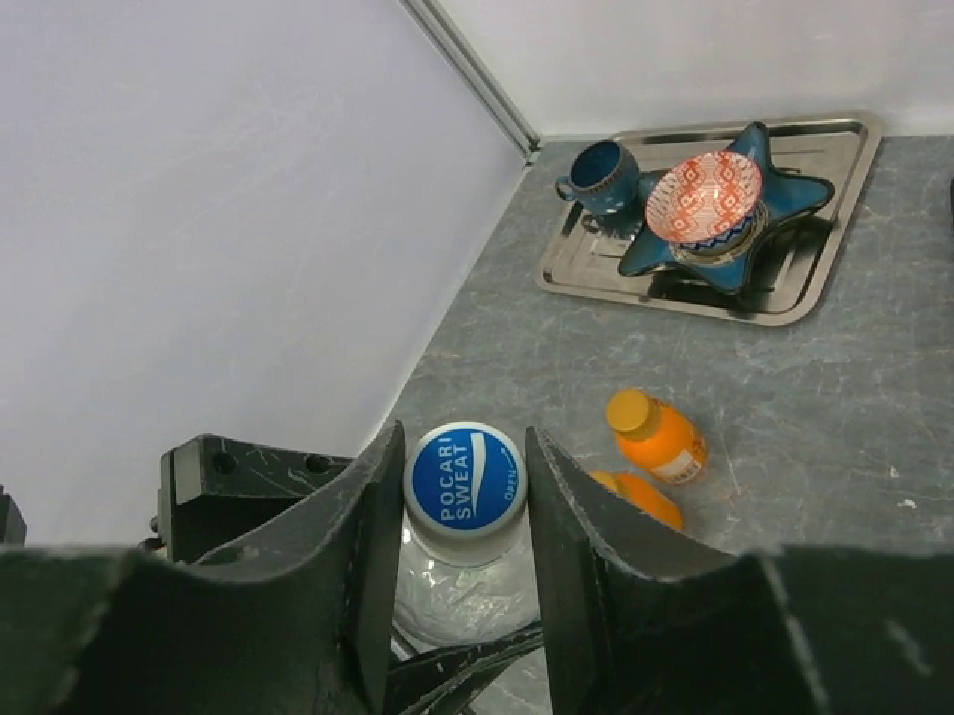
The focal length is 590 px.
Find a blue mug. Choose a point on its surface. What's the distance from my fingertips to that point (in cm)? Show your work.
Where the fingertips would meet: at (466, 440), depth: about 14.9 cm
Blue mug: at (601, 179), depth: about 76.1 cm
Forward = object depth - fingertip depth = 76.1 - 14.9 = 61.2 cm
Right of the fingertips: about 16.8 cm
Down from the fingertips: about -25.5 cm
Straight-line distance = sqrt(forward^2 + right^2 + down^2) = sqrt(61.2^2 + 16.8^2 + (-25.5)^2) = 68.4 cm
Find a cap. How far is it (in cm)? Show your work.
Pixel: (465, 472)
Edges: (465, 422), (465, 565)
Apparent size = 565 - 422 = 143 px
Physical size: about 3.3 cm
Distance from the camera = focal length * physical size / apparent size = 590 * 3.3 / 143 = 13.6 cm
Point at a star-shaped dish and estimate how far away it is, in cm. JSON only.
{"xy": [793, 197], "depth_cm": 57.9}
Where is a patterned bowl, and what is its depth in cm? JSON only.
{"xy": [701, 204], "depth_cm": 64.9}
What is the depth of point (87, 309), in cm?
63.9
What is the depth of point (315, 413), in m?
0.857
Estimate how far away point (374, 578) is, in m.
0.098
